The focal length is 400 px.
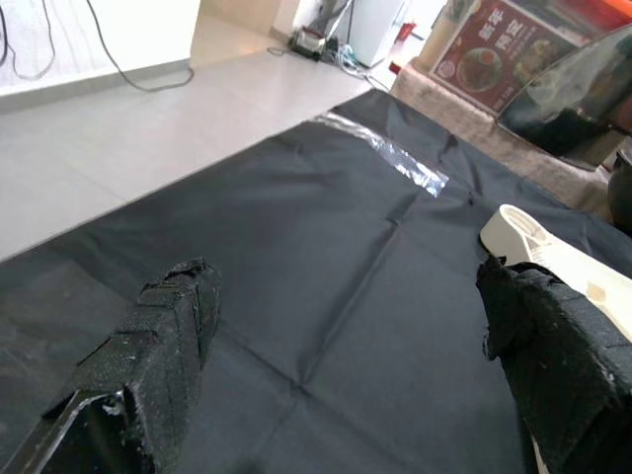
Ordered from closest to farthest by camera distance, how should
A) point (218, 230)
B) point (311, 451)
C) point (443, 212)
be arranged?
1. point (311, 451)
2. point (218, 230)
3. point (443, 212)

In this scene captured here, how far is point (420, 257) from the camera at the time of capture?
328 mm

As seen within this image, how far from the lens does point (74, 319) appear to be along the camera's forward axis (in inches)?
7.02

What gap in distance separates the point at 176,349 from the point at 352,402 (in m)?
0.152

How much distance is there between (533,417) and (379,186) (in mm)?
321

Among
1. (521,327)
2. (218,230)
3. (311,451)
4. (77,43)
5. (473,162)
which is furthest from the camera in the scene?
(77,43)

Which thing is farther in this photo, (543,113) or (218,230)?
(543,113)

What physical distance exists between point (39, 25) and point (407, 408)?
1.499m

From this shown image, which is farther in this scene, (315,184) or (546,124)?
(546,124)

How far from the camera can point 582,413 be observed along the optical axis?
2.55 inches

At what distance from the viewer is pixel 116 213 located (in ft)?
0.778

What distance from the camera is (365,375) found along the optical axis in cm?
22.0

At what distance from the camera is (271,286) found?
240 millimetres

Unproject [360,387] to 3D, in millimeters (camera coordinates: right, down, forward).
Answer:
(23, 80, 213)

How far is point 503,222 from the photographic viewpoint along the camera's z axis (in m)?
0.389

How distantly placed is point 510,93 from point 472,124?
9.6 cm

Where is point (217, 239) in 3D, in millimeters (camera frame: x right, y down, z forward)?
(-61, 3, 251)

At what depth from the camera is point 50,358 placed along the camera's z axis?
0.533ft

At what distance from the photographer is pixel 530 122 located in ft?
2.780

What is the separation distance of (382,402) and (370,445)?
0.026 meters

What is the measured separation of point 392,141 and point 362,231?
0.679 ft

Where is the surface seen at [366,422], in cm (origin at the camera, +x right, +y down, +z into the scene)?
(2.5, 9.2, 19.9)

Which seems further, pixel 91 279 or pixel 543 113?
pixel 543 113
